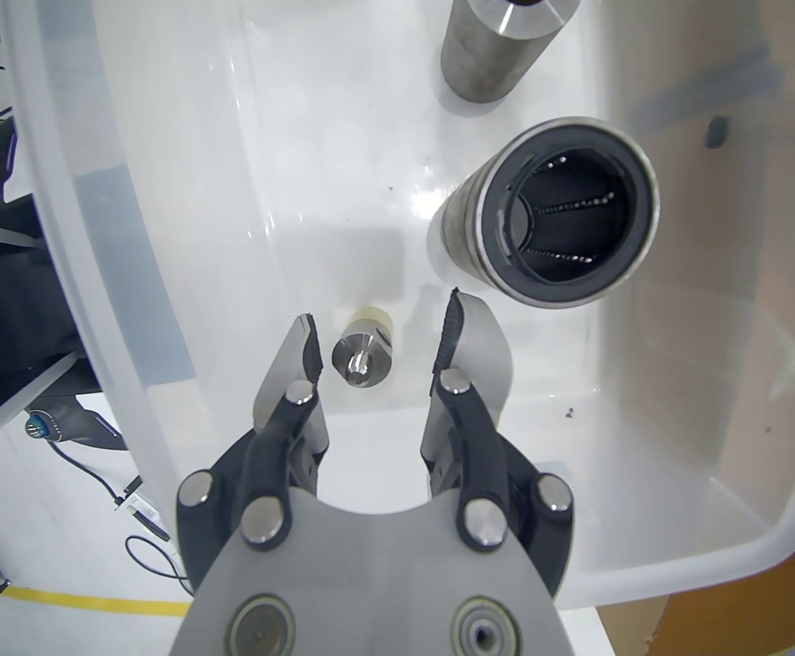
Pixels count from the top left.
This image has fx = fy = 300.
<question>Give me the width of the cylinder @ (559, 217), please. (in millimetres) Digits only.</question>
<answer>52</answer>
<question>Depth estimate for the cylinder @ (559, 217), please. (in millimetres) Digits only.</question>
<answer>112</answer>
